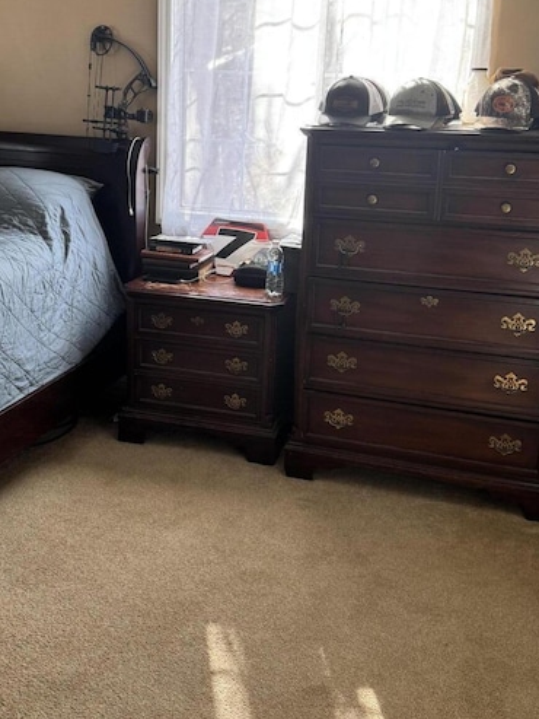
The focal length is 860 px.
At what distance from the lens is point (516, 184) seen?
8.64 ft

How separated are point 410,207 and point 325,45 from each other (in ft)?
2.85

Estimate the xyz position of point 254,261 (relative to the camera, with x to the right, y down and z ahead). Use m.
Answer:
(-0.06, -0.38, 3.29)

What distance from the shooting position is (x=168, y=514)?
9.28 ft

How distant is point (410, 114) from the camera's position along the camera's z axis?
2.78 metres

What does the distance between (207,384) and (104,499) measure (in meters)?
0.59

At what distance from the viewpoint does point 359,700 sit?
2.07m

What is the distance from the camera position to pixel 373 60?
3189 millimetres

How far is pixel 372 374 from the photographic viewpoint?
9.71 feet

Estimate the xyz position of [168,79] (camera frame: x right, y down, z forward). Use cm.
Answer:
(-42, -116, 345)

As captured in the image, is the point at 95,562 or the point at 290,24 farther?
the point at 290,24

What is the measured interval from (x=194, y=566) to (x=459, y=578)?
76 cm

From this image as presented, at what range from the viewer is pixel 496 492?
9.61 feet

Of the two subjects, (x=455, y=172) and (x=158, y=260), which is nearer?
(x=455, y=172)

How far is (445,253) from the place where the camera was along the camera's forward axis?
9.08ft

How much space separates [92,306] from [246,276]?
0.62m

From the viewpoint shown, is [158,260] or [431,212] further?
[158,260]

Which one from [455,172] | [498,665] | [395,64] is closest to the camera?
[498,665]

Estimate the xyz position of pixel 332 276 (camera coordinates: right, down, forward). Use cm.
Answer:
(21, -28, 291)

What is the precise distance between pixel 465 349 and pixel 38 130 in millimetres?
2140

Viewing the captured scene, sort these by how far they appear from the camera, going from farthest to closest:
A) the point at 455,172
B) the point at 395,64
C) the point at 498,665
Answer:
the point at 395,64 > the point at 455,172 > the point at 498,665

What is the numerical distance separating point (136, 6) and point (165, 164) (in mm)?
668

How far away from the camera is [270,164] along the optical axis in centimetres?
341
